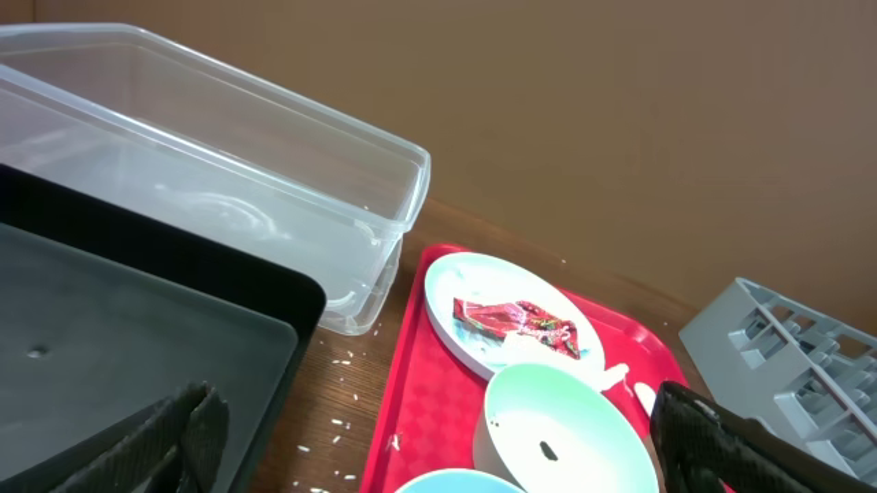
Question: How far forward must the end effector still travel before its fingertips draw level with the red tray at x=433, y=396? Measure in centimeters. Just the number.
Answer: 17.3

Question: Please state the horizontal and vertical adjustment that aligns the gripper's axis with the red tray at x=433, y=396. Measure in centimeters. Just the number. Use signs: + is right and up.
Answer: -0.4, -16.8

